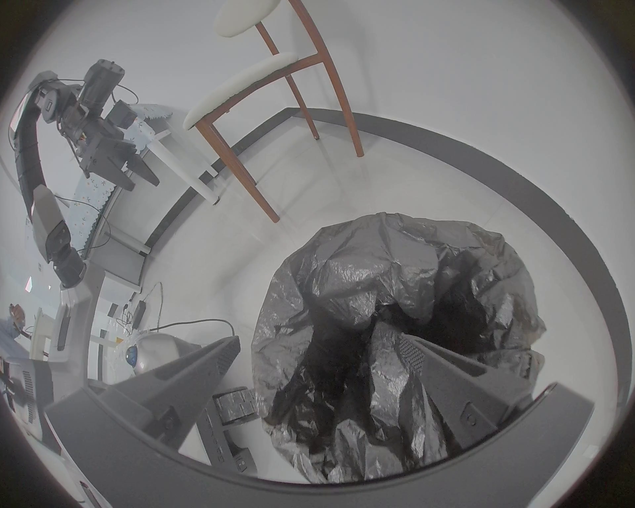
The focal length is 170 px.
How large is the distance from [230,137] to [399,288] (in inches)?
60.23

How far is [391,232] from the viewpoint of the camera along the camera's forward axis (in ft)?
0.436

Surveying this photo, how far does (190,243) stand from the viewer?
0.860 meters

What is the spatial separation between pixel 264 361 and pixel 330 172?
625 mm

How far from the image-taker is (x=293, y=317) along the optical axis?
0.510 ft

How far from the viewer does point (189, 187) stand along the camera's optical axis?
1.170 meters

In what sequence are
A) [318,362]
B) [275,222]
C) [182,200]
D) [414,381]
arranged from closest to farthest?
[414,381] → [318,362] → [275,222] → [182,200]

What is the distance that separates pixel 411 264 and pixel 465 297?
57mm

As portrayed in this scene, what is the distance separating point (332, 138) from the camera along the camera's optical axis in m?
0.733

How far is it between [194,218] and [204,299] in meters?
0.731

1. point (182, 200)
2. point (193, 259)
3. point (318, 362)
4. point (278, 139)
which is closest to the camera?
point (318, 362)

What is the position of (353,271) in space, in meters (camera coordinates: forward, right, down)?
(0.128, 0.028, 0.013)

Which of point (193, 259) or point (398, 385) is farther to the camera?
point (193, 259)

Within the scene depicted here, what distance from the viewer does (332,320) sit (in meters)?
0.184

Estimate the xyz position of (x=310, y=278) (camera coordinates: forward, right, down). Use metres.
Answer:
(0.151, -0.006, 0.022)

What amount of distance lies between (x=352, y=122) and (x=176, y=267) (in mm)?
1104

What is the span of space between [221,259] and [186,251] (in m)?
0.417

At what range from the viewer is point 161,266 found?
0.950 metres

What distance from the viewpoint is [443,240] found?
0.355ft

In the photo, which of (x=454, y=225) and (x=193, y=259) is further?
(x=193, y=259)

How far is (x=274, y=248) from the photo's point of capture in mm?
533

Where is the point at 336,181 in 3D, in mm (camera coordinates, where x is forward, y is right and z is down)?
(562, 68, -248)

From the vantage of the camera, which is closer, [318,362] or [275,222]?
[318,362]
